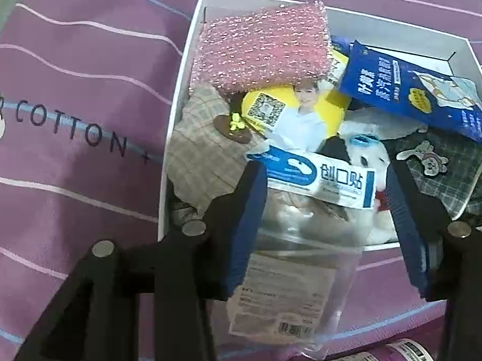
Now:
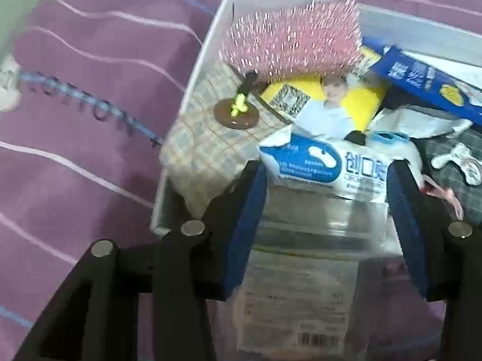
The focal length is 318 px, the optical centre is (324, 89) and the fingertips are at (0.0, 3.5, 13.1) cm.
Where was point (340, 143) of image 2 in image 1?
[315, 156]
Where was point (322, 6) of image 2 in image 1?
[292, 11]
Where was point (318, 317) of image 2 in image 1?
[296, 309]
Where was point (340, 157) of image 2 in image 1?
[316, 167]
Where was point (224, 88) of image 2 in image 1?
[215, 105]
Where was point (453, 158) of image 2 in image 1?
[416, 153]
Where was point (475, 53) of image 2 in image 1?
[437, 47]
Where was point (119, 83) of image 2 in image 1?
[106, 103]
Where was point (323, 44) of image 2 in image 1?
[296, 53]
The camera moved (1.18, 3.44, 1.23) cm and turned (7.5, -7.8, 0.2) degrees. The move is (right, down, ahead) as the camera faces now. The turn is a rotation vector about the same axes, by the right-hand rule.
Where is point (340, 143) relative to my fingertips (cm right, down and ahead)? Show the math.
Same point in image 1: (315, 156)
Lens distortion: small
Corrected for the turn = (315, 156) rotated by (-7.5, 7.8, -0.2) degrees = (359, 202)
Disparity in y = 202 - 143 = 59 px
Pixels from centre = 202 - 89 = 113 px
Depth = (focal length × move down - pixels from centre × move ahead) / disparity = (318 × 3.44 - 113 × 1.23) / 59 = (1093.92 - 138.99) / 59 = 954.93 / 59 = 16.2 cm
Right of the camera = (x - centre x) × depth / focal length = (340 - 324) × 16.2 / 318 = 0.8 cm
Down from the camera = (y - centre y) × depth / focal length = (143 - 89) × 16.2 / 318 = 2.8 cm
Offset = (right, down, depth) - fingertips = (0.8, 2.8, 16.2) - (0.0, 3.5, 13.1) = (0.8, -0.7, 3.1) cm
Between the fingers? no
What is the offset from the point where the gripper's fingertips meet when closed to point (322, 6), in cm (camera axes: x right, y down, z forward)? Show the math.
Same point in image 1: (292, 11)
Lens distortion: small
Corrected for the turn = (292, 11) rotated by (-7.5, 7.8, -0.2) degrees = (336, 54)
Disparity in y = 54 - 6 = 48 px
Pixels from centre = 54 - 89 = -35 px
Depth = (focal length × move down - pixels from centre × move ahead) / disparity = (318 × 3.44 - (-35) × 1.23) / 48 = (1093.92 - (-43.05)) / 48 = 1136.97 / 48 = 23.7 cm
Right of the camera = (x - centre x) × depth / focal length = (322 - 324) × 23.7 / 318 = -0.1 cm
Down from the camera = (y - centre y) × depth / focal length = (6 - 89) × 23.7 / 318 = -6.2 cm
Offset = (right, down, depth) - fingertips = (-0.1, -6.2, 23.7) - (0.0, 3.5, 13.1) = (-0.1, -9.7, 10.6) cm
Between the fingers? no
